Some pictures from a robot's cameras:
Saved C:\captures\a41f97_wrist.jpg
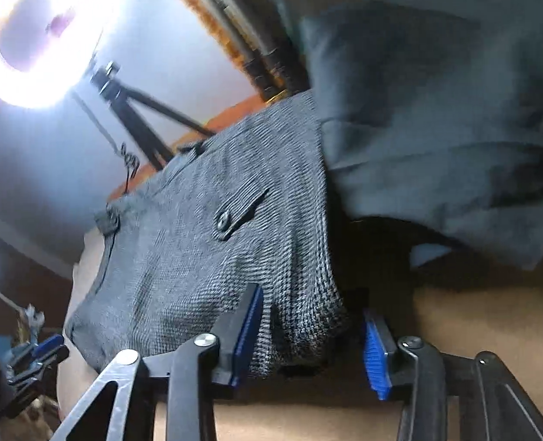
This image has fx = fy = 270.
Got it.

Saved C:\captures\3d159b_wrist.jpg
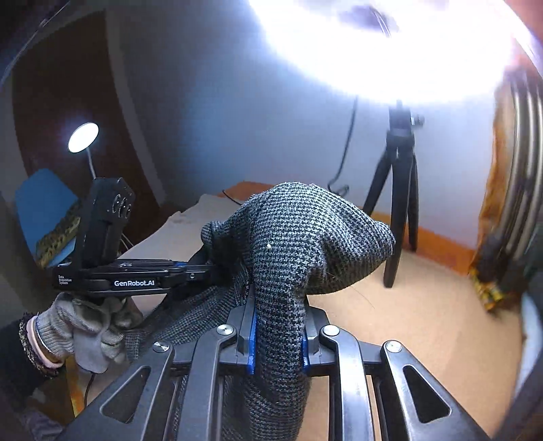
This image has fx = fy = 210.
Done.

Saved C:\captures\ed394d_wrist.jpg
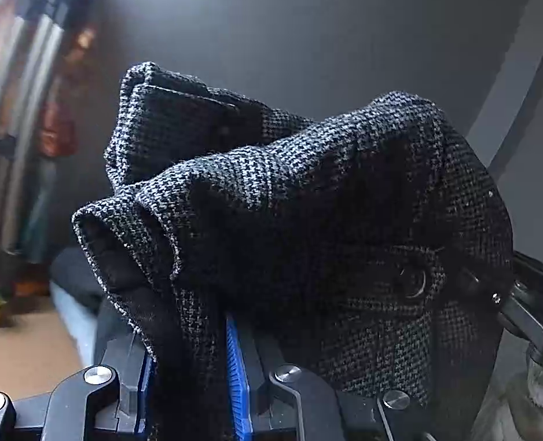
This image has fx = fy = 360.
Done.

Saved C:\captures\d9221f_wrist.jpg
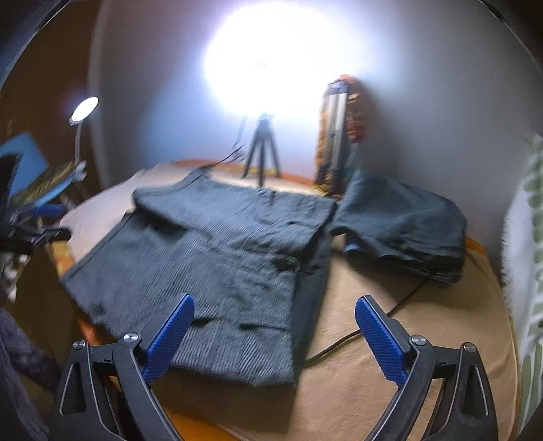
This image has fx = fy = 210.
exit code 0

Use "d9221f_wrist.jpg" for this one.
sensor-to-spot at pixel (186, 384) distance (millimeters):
140
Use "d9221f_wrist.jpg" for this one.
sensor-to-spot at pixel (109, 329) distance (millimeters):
157
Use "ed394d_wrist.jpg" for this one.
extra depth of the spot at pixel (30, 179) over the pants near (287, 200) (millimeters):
130
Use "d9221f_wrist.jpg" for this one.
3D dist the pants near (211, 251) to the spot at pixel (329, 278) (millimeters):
162
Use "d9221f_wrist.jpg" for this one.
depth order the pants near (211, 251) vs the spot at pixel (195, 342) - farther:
pants near (211, 251)
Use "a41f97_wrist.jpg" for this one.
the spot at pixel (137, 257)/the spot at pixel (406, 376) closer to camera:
spot at pixel (406, 376)
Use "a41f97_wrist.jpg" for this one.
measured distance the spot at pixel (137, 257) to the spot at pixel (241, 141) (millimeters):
188
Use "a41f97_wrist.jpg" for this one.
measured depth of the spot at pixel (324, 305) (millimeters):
91
